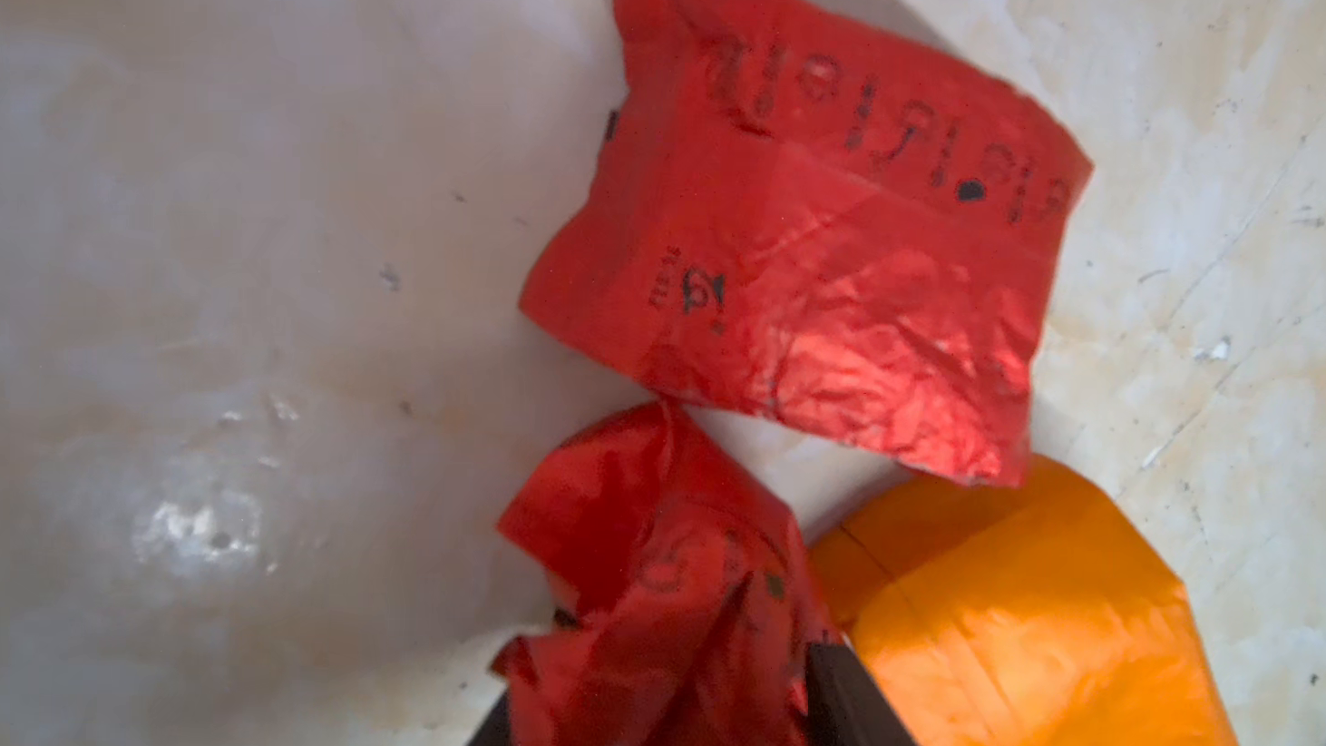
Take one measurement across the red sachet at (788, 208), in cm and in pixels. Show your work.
Actual size ≈ 7.3 cm
Opposite edges: (601, 154), (1050, 285)
Size in pixels = √((1050 - 601)² + (285 - 154)²) = 468 px
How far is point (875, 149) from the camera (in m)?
0.083
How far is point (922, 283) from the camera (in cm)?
8.9
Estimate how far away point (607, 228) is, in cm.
9.1
